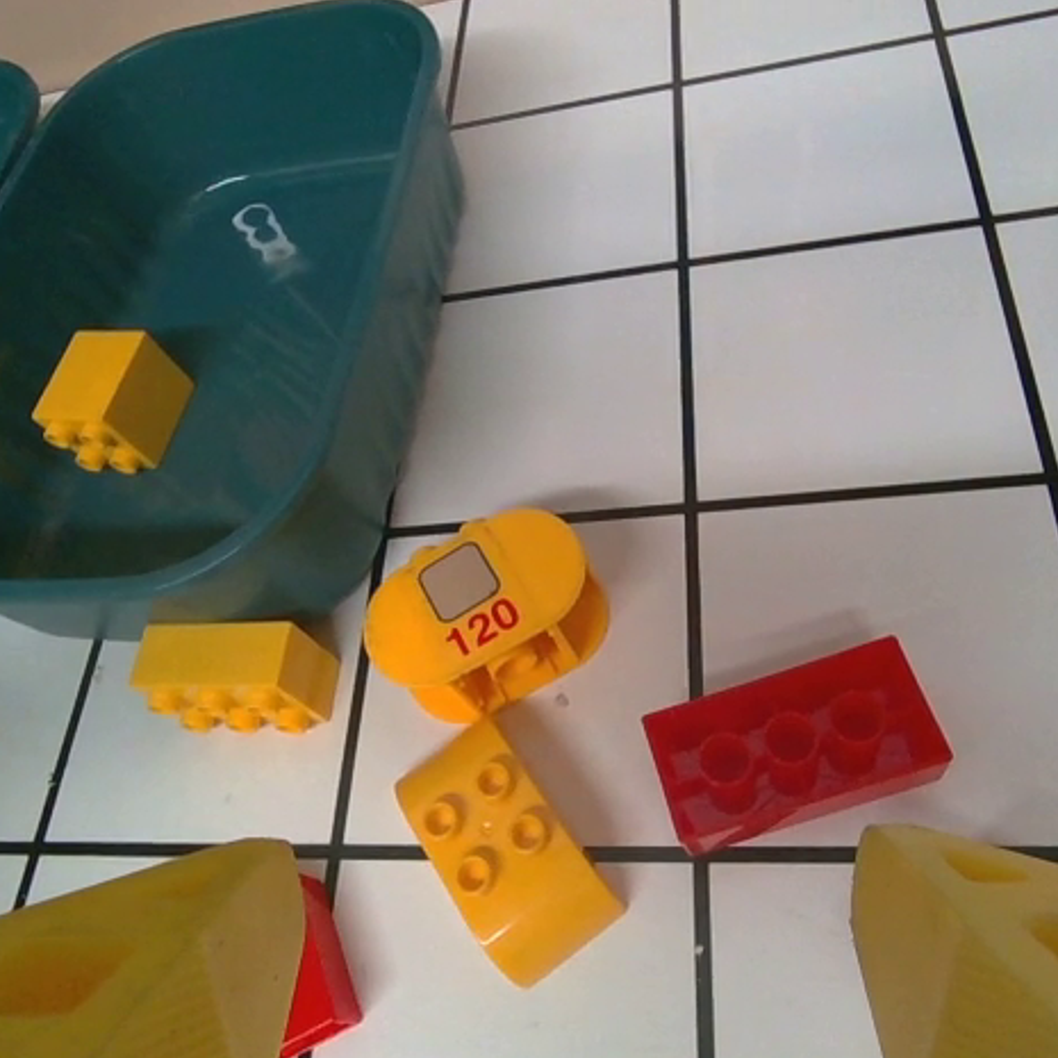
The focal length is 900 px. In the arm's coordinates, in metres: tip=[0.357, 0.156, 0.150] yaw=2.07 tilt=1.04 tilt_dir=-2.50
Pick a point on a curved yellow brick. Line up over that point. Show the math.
Curved yellow brick: at (508, 849)
Where the gripper would land: (715, 1005)
Error right in the image ≈ -0.044 m
Error up in the image ≈ 0.033 m
Image right, in the arm's axes = (cos(yaw), sin(yaw)) = (cos(2.07), sin(2.07)) = (-0.479, 0.878)
Image up, in the arm's axes = (-sin(yaw), cos(yaw)) = (-0.878, -0.479)
Move = error right · image right + error up · image up = -0.044 · (-0.479, 0.878) + 0.033 · (-0.878, -0.479) = (-0.008, -0.054) m
New position = tip + move = (0.357, 0.156) + (-0.008, -0.054) = (0.349, 0.102) m
Length of the move = √((-0.008)² + (-0.054)²) = 0.055 m
Lined up to begin with (within 0.02 m)? 0.055 ≥ 0.02, so no
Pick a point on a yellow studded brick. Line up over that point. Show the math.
Yellow studded brick: at (235, 674)
Where the gripper would land: (715, 1005)
Error right in the image ≈ -0.117 m
Error up in the image ≈ 0.082 m
Image right, in the arm's axes = (cos(yaw), sin(yaw)) = (cos(2.07), sin(2.07)) = (-0.479, 0.878)
Image up, in the arm's axes = (-sin(yaw), cos(yaw)) = (-0.878, -0.479)
Move = error right · image right + error up · image up = -0.117 · (-0.479, 0.878) + 0.082 · (-0.878, -0.479) = (-0.016, -0.142) m
New position = tip + move = (0.357, 0.156) + (-0.016, -0.142) = (0.341, 0.014) m
Length of the move = √((-0.016)² + (-0.142)²) = 0.143 m
Lined up to begin with (within 0.02 m)? 0.143 ≥ 0.02, so no
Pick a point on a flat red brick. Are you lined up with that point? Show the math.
Flat red brick: at (797, 742)
Where the gripper would land: (715, 1005)
Error right in the image ≈ 0.027 m
Error up in the image ≈ 0.051 m
Image right, in the arm's axes = (cos(yaw), sin(yaw)) = (cos(2.07), sin(2.07)) = (-0.479, 0.878)
Image up, in the arm's axes = (-sin(yaw), cos(yaw)) = (-0.878, -0.479)
Move = error right · image right + error up · image up = 0.027 · (-0.479, 0.878) + 0.051 · (-0.878, -0.479) = (-0.058, -0.001) m
New position = tip + move = (0.357, 0.156) + (-0.058, -0.001) = (0.299, 0.155) m
Length of the move = √((-0.058)² + (-0.001)²) = 0.058 m
Lined up (within 0.02 m)? 0.058 ≥ 0.02, so no
